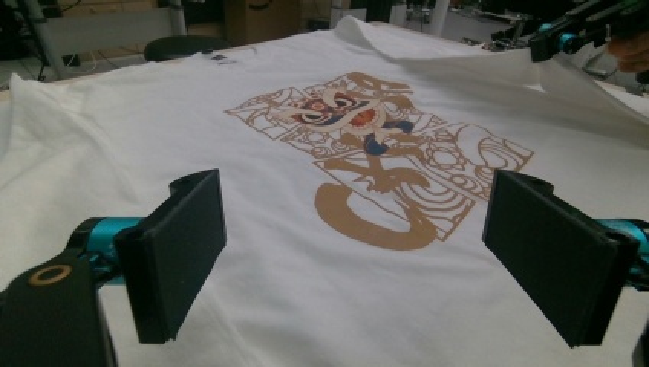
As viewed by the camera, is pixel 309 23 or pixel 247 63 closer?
pixel 247 63

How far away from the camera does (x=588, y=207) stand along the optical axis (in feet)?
0.80

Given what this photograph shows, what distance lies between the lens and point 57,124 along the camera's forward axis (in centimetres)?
27.2

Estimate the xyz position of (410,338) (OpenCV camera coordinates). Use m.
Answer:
(0.040, 0.070, 0.149)

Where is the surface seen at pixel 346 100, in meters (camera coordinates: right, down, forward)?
(0.026, -0.090, 0.362)

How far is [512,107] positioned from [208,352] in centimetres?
40.2

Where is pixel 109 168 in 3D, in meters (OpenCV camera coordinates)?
(-0.150, -0.009, 0.231)

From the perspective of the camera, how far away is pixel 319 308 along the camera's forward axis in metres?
0.16

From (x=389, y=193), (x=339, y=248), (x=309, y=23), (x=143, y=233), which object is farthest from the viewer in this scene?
(x=309, y=23)

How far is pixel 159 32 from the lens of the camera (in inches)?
65.76

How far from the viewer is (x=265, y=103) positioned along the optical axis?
33.9 centimetres

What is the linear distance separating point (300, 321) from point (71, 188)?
17.3cm

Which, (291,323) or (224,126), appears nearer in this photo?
(291,323)

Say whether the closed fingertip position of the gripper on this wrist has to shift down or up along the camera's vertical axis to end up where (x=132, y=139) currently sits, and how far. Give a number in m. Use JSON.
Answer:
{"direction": "up", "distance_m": 0.041}

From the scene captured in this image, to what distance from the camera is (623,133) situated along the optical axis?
0.36 meters

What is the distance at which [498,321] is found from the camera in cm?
15.9

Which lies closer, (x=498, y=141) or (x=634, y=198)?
(x=634, y=198)

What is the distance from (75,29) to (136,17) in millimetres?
266

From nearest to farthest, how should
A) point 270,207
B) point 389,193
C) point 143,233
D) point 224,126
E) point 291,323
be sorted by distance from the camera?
point 143,233 < point 291,323 < point 270,207 < point 389,193 < point 224,126

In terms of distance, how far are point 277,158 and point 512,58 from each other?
35.1cm

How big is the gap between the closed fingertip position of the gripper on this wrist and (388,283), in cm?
7.9

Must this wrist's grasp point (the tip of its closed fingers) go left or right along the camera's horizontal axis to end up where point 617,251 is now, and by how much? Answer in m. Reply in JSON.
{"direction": "right", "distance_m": 0.044}

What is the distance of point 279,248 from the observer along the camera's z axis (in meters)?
0.18

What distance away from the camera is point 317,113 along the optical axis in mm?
330

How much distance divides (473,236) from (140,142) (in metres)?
0.25

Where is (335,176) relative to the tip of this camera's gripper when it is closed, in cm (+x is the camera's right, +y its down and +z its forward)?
(-0.1, -1.1, 13.3)
